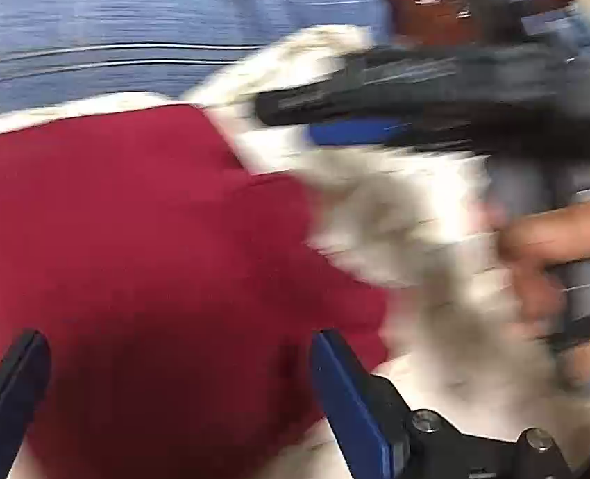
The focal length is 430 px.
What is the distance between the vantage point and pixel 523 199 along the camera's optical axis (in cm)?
15.9

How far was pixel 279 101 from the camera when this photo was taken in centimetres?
18.1

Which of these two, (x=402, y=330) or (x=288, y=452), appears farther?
(x=402, y=330)

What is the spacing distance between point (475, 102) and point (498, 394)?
0.218 metres

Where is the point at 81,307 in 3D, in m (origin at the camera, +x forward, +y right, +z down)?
(0.171, -0.093, 0.032)

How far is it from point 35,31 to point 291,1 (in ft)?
0.917

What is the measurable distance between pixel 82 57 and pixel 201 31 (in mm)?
120

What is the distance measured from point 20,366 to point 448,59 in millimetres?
154

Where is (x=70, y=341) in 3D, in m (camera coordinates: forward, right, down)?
(0.163, -0.095, 0.046)

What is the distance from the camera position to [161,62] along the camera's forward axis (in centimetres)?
35.5

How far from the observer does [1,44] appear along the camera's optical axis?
9.76 inches

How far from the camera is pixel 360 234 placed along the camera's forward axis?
12.21 inches

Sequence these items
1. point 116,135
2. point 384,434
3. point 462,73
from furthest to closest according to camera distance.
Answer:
point 116,135
point 462,73
point 384,434

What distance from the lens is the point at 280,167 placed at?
33.6 centimetres

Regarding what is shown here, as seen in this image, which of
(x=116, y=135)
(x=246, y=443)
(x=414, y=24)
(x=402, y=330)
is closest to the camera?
(x=246, y=443)

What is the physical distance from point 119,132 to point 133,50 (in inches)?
5.75

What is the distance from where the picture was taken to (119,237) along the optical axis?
0.633 feet

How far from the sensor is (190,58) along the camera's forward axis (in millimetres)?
371

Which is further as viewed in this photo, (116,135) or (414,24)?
(414,24)

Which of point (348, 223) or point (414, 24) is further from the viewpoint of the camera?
point (414, 24)

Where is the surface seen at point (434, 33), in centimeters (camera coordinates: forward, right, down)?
(52.6, 21.0, -27.5)

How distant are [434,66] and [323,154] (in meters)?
0.238

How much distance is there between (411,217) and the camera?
0.337m
